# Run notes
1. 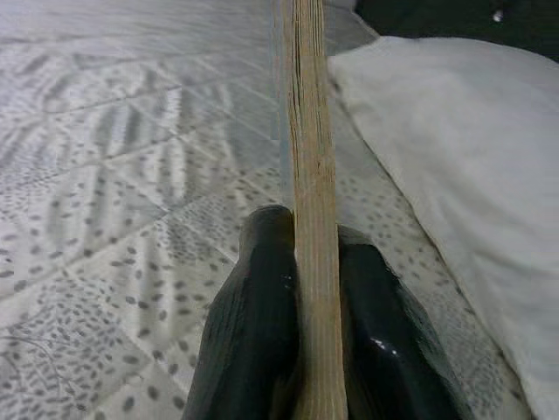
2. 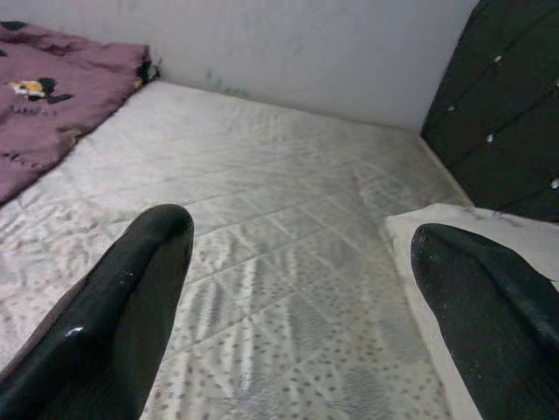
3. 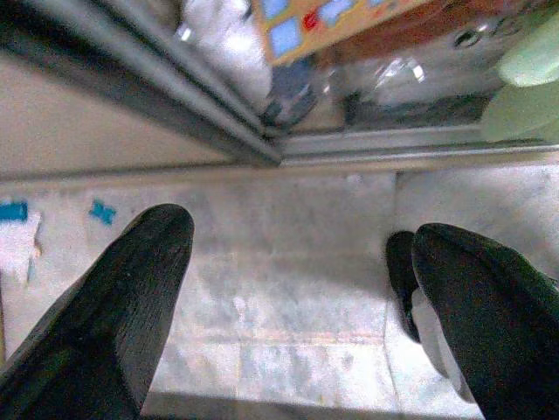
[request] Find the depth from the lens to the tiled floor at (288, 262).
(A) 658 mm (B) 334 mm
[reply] A
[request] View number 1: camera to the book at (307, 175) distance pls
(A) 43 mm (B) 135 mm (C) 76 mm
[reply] C
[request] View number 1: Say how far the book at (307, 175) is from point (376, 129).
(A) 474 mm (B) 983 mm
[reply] A
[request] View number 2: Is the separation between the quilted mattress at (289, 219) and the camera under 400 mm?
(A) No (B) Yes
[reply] A
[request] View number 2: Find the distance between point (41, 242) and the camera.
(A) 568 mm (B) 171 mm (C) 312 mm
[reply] A
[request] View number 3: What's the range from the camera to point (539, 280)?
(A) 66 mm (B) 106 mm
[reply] A
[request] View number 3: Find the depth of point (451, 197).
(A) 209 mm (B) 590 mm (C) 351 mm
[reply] B
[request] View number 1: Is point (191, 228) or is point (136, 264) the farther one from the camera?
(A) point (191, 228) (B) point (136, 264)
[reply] A
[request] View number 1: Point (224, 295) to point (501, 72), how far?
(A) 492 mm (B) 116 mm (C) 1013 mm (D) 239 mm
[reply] A
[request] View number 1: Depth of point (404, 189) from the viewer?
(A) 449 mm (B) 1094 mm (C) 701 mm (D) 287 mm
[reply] A
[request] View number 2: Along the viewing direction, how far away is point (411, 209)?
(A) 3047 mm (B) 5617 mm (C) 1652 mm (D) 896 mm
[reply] D
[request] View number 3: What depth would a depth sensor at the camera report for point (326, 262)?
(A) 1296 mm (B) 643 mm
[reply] B
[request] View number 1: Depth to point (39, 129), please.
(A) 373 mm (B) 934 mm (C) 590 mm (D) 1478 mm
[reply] A
